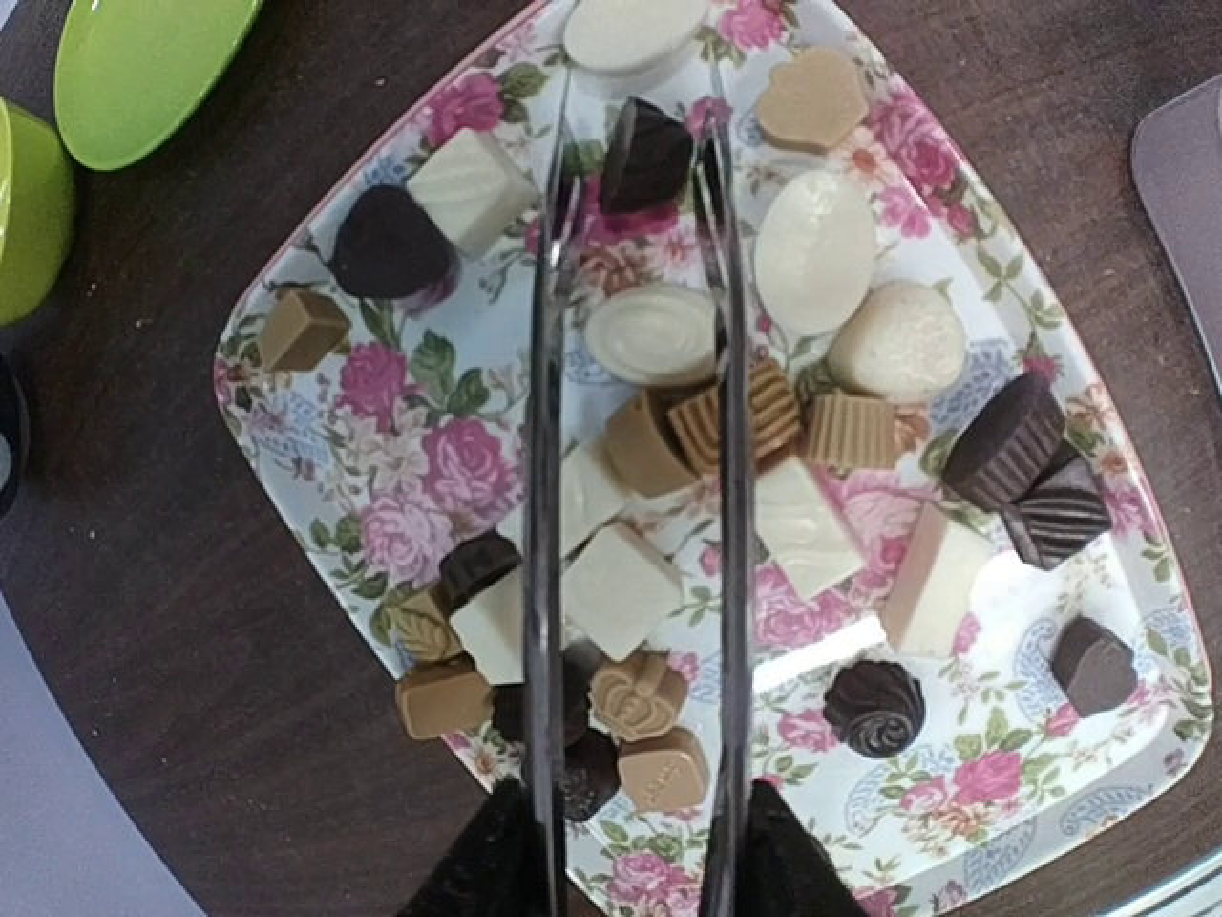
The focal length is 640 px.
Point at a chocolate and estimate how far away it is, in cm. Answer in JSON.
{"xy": [650, 331], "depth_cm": 15.0}
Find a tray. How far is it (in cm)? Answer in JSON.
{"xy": [411, 469], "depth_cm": 18.7}
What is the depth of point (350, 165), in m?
0.176
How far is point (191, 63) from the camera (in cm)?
17.6
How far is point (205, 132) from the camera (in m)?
0.185
